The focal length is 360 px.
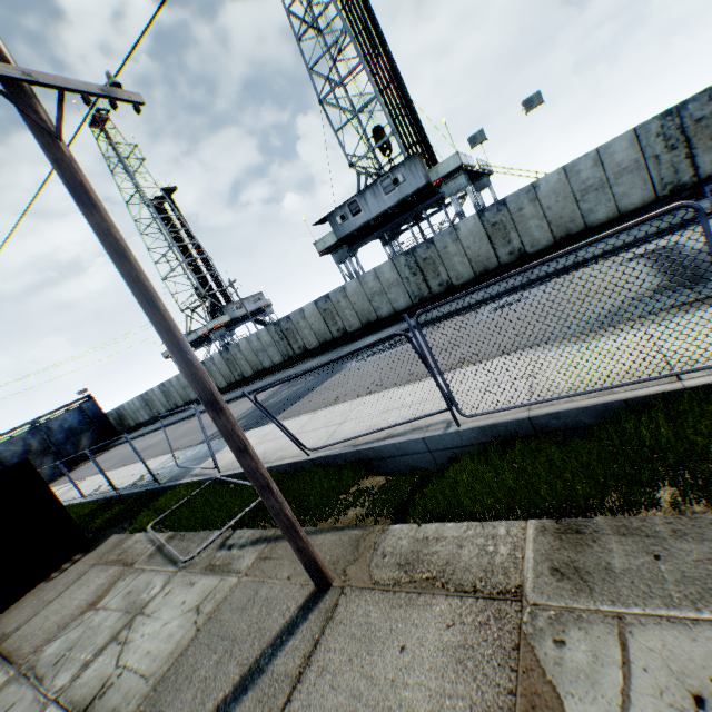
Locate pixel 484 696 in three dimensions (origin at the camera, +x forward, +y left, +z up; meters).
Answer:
(2.56, -0.92, -2.45)

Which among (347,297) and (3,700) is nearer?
(3,700)

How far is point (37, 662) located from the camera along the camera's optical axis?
19.2 ft

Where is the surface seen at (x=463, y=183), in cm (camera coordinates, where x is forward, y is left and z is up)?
(2102, -634, 1021)

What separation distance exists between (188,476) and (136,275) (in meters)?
10.2

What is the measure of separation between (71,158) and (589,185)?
17.5 m

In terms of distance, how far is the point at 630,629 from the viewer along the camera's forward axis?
251 centimetres

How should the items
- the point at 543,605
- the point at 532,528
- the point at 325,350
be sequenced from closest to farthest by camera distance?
the point at 543,605, the point at 532,528, the point at 325,350

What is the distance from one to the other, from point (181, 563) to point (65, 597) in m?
3.54

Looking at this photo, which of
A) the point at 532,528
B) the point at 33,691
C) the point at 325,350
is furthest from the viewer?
the point at 325,350

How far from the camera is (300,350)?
25.2 metres

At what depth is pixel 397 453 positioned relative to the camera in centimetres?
699

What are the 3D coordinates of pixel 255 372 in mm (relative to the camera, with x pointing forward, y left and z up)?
(28219, 7981, -1279)

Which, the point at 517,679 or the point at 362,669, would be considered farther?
the point at 362,669

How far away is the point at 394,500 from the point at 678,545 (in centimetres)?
342

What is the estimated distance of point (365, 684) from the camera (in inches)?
119

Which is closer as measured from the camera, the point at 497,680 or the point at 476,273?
the point at 497,680

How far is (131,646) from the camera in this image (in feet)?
16.5

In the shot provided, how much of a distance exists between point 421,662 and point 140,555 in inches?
290

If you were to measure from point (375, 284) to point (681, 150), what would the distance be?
44.8ft

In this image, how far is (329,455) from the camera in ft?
25.9

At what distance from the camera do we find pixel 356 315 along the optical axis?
2203cm

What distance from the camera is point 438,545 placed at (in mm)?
4035
